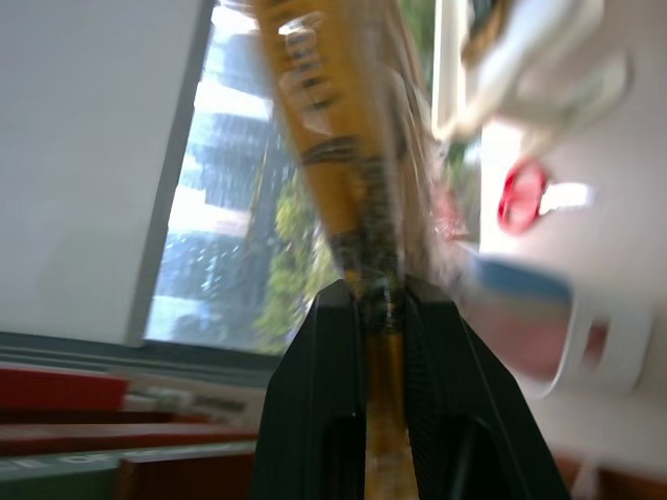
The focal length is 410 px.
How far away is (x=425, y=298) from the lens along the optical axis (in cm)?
8.0

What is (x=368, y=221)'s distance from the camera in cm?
8.2

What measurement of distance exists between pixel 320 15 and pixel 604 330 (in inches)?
9.99

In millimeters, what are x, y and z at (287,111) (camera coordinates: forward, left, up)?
(82, 9, 28)

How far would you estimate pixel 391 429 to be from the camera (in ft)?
0.269

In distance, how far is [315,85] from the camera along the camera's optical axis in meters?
0.079

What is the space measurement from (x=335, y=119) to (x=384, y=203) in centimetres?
1.9

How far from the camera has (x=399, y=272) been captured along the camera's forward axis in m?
0.084

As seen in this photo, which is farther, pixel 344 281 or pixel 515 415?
pixel 344 281

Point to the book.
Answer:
[63,390]

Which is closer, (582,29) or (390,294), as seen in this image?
(390,294)

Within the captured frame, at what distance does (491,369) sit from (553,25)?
0.347 meters

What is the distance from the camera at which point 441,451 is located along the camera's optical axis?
64 millimetres

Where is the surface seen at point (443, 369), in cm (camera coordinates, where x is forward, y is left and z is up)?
(6.6, -1.8, -1.9)

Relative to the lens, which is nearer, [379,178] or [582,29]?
[379,178]

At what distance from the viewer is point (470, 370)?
0.219 feet

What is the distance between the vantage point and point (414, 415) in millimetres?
76
